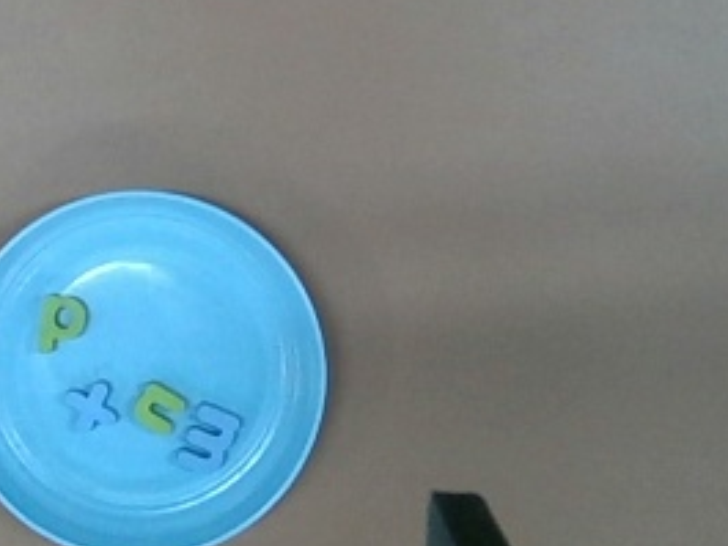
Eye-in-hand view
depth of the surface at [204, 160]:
58.1 cm
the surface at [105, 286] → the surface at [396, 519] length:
20.9 cm
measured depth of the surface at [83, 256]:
56.9 cm
